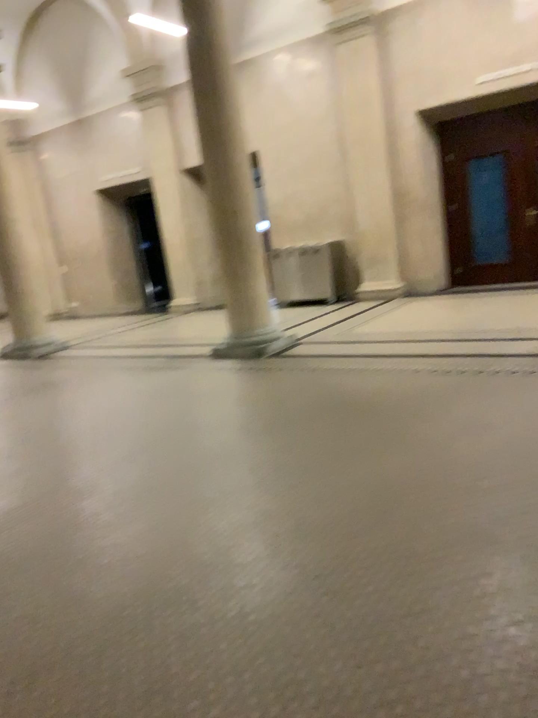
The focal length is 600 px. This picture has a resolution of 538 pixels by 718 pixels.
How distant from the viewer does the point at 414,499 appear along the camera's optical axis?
2.88 m

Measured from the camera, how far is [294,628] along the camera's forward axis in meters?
2.07

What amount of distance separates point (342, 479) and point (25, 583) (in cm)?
162

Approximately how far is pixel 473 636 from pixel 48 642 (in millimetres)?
1507

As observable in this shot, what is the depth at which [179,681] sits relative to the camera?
189cm

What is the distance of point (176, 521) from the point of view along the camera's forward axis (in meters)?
3.01

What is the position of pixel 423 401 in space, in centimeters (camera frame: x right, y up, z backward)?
(113, -36, -436)

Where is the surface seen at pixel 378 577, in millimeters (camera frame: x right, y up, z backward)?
(424, -869, -2291)

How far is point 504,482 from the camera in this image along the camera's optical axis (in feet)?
9.62

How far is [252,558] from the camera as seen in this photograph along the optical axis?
256 cm

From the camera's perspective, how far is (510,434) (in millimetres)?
3518

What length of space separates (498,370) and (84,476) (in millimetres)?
3265

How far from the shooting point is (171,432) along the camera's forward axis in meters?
4.51

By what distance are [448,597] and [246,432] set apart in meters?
2.31

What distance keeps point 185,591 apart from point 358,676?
2.75ft

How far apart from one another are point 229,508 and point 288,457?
0.69 metres

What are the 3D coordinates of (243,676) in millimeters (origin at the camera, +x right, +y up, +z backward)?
(-75, -1022, -1880)

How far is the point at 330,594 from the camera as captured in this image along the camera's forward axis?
2.23 m
